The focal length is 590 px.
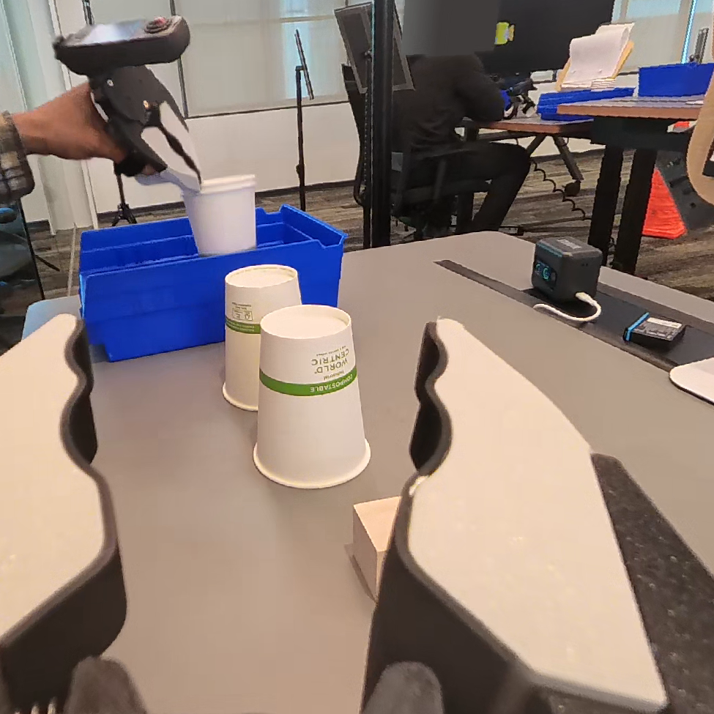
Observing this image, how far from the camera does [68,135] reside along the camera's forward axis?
0.535 m

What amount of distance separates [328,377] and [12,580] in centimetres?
33.3

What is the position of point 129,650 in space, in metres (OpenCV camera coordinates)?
(-0.121, 0.153, 0.290)

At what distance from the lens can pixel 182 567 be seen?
1.126 ft

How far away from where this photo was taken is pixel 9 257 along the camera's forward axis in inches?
88.34

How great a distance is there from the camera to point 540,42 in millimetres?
4650

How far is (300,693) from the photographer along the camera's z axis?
0.910 feet

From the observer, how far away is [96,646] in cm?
6.9

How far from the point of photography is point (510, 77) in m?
4.671

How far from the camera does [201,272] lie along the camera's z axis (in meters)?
0.589

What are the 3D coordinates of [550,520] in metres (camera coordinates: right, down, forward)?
(0.024, 0.021, 0.083)

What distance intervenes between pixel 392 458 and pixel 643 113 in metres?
2.036

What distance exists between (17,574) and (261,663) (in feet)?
0.856

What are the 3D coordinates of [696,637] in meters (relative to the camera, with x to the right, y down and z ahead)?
(0.036, 0.031, 0.071)

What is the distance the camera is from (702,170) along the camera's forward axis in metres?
0.547
